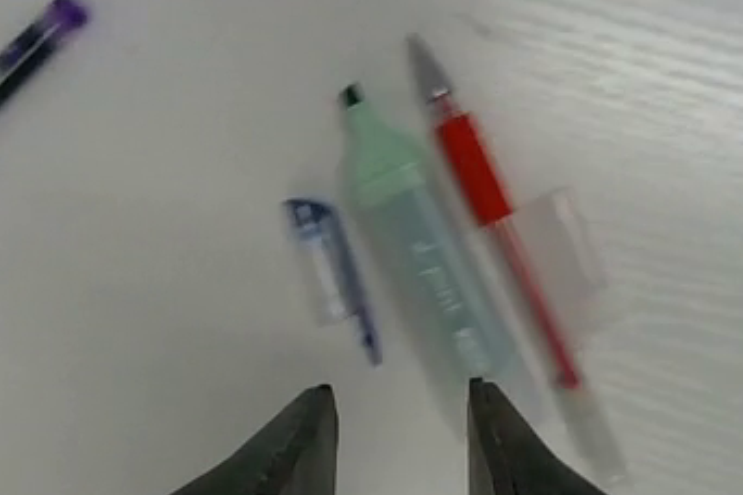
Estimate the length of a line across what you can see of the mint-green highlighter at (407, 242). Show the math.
Real size ≈ 2.2 cm
Edge pixels: (378, 256), (451, 222)
Size in the image = sqrt((451 - 378)^2 + (256 - 222)^2) = 81 px
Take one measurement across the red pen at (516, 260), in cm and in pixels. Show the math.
Real size ≈ 13.3 cm
Edge pixels: (412, 35), (614, 473)
Size in the image = sqrt((614 - 412)^2 + (473 - 35)^2) = 482 px
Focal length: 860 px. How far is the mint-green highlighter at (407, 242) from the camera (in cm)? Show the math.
Depth = focal length * real size / size in the image = 860 * 2.2 / 81 = 23.4 cm
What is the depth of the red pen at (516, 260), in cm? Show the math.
Depth = focal length * real size / size in the image = 860 * 13.3 / 482 = 23.7 cm
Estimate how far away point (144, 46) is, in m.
0.235
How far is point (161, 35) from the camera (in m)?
0.234
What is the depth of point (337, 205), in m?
0.237
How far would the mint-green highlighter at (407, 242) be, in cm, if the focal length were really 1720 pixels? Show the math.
Depth = focal length * real size / size in the image = 1720 * 2.2 / 81 = 46.7 cm
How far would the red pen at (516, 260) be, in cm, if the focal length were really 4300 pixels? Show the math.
Depth = focal length * real size / size in the image = 4300 * 13.3 / 482 = 118.7 cm
